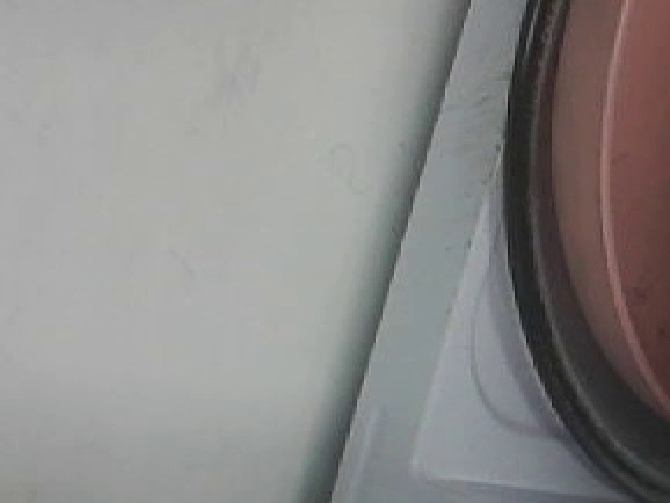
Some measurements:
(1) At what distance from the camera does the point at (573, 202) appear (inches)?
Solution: approximately 11.2 inches
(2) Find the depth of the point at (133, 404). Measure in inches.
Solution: approximately 11.9 inches
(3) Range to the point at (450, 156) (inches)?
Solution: approximately 12.3 inches
